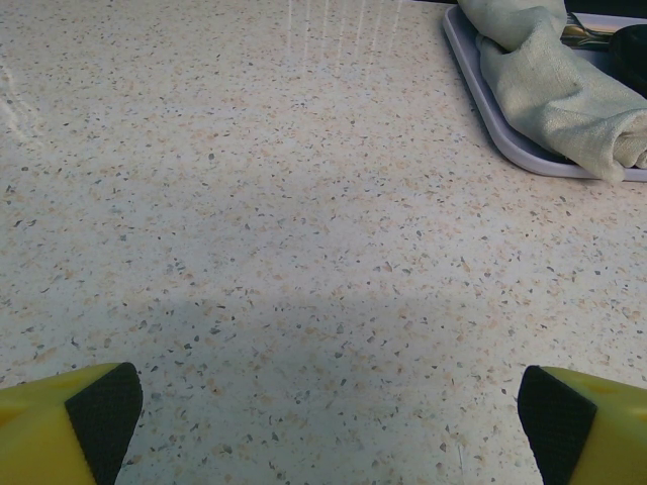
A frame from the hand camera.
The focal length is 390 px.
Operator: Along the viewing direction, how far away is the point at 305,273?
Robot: The camera is separated from the point at 305,273 by 18.8 centimeters.
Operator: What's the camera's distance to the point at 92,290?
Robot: In camera coordinates, the point at 92,290 has a depth of 17.3 centimeters.
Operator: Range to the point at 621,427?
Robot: The camera sees the point at 621,427 at a depth of 6.3 centimeters.
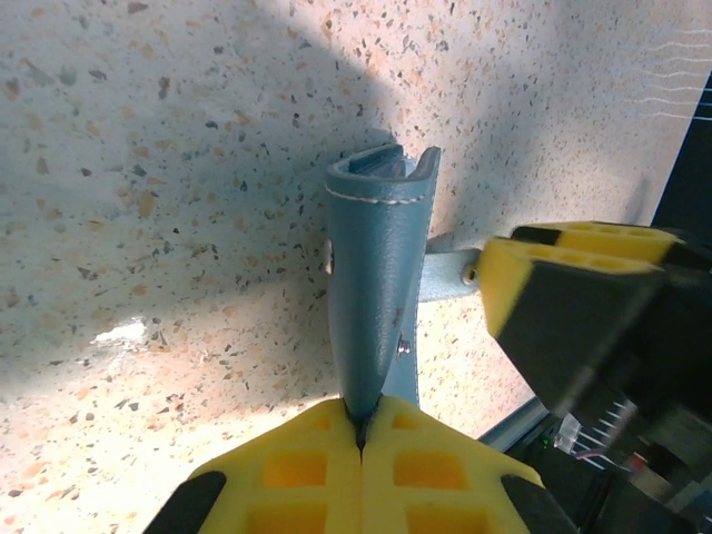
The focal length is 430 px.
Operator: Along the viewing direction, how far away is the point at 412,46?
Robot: The camera is separated from the point at 412,46 by 13.7 centimeters.
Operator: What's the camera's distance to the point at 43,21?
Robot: In camera coordinates, the point at 43,21 has a depth of 7.2 centimeters.
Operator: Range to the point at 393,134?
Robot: The camera sees the point at 393,134 at a depth of 14.4 centimeters.
